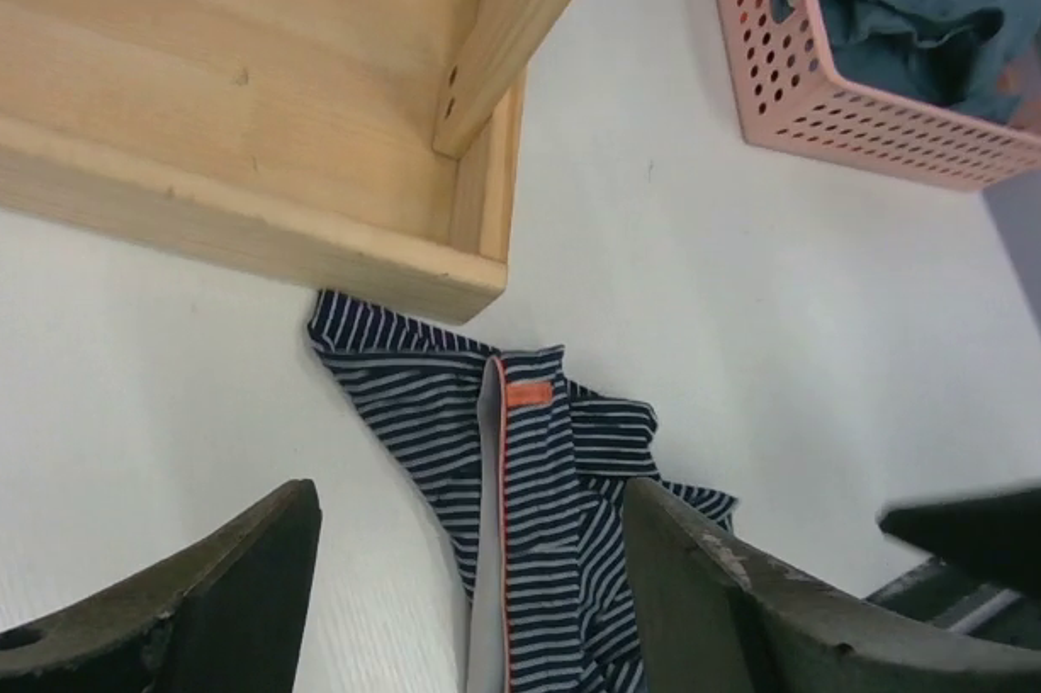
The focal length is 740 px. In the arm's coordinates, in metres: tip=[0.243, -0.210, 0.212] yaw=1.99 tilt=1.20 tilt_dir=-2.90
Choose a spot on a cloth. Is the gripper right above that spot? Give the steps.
Cloth: at (420, 376)
Spot straight below the gripper: (290, 562)
Error right in the image: about 0.055 m
Error up in the image: about 0.088 m
Image right, in the arm's axes = (cos(yaw), sin(yaw)) = (cos(1.99), sin(1.99)) = (-0.407, 0.913)
Image up, in the arm's axes = (-sin(yaw), cos(yaw)) = (-0.913, -0.407)
Move = error right * image right + error up * image up = 0.055 * (-0.407, 0.913) + 0.088 * (-0.913, -0.407) = (-0.103, 0.014) m
Target = tip + move = (0.243, -0.210) + (-0.103, 0.014) = (0.140, -0.196) m
Length of the move = sqrt((-0.103)^2 + 0.014^2) = 0.104 m
Lined up (within 0.02 m)? 0.104 >= 0.02, so no
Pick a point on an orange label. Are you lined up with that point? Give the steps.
Orange label: at (528, 393)
Spot straight below the gripper: (290, 562)
Error right in the image: about 0.102 m
Error up in the image: about 0.079 m
Image right, in the arm's axes = (cos(yaw), sin(yaw)) = (cos(1.99), sin(1.99)) = (-0.407, 0.913)
Image up, in the arm's axes = (-sin(yaw), cos(yaw)) = (-0.913, -0.407)
Move = error right * image right + error up * image up = 0.102 * (-0.407, 0.913) + 0.079 * (-0.913, -0.407) = (-0.114, 0.061) m
Target = tip + move = (0.243, -0.210) + (-0.114, 0.061) = (0.129, -0.149) m
Length of the move = sqrt((-0.114)^2 + 0.061^2) = 0.129 m
Lined up (within 0.02 m)? 0.129 >= 0.02, so no
